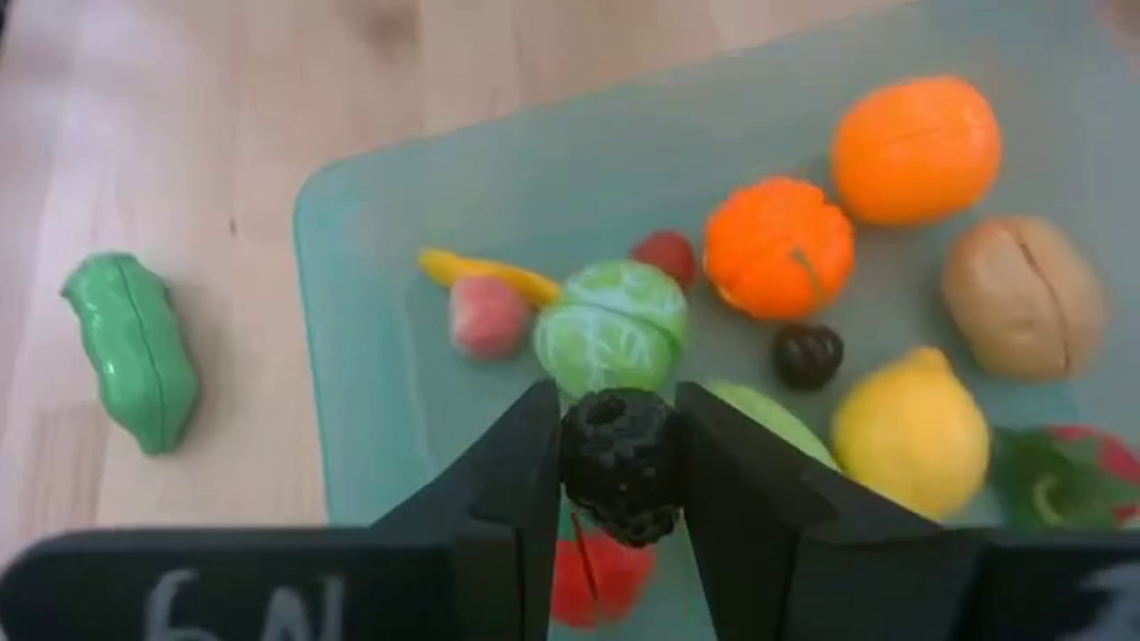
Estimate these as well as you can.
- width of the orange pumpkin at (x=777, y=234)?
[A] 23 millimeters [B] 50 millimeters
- B
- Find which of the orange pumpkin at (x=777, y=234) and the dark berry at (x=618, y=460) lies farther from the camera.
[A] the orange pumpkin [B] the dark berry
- A
